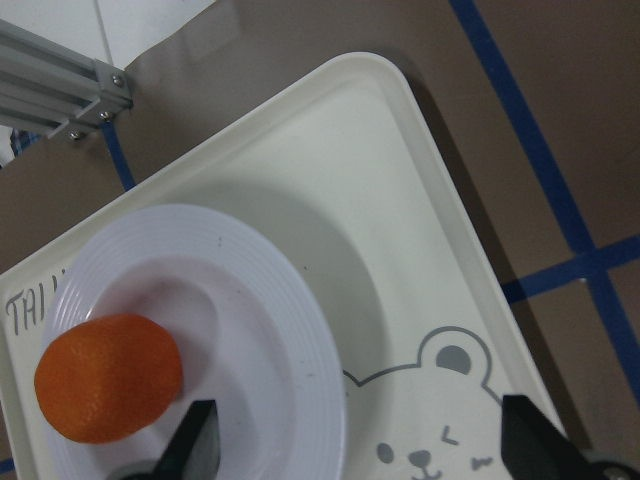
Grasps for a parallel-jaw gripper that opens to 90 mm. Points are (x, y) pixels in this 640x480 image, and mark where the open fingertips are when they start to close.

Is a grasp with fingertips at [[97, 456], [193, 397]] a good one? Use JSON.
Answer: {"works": false, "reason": "slips"}

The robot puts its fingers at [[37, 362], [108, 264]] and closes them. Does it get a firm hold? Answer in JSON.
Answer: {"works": false, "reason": "misses"}

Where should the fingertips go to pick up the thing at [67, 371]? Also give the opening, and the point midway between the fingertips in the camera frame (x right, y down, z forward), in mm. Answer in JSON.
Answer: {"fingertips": [[116, 448], [136, 312]], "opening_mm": 80, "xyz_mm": [-111, 80, 264]}

